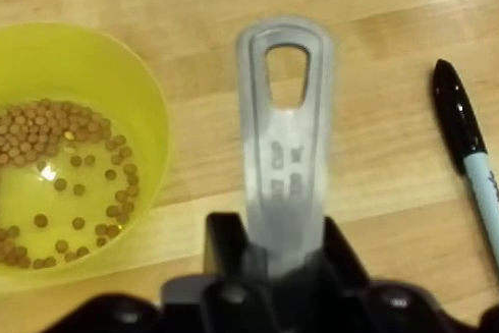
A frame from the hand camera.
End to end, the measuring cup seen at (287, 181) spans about 5.1 centimeters.
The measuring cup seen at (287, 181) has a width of 1.7 centimeters.
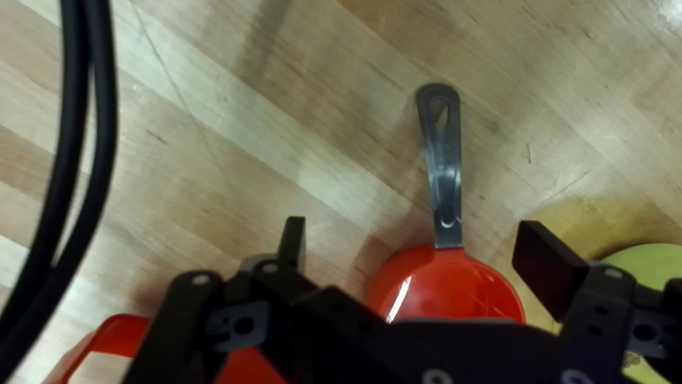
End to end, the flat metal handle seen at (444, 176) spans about 7.7 centimeters.
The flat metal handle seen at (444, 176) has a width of 1.6 centimeters.
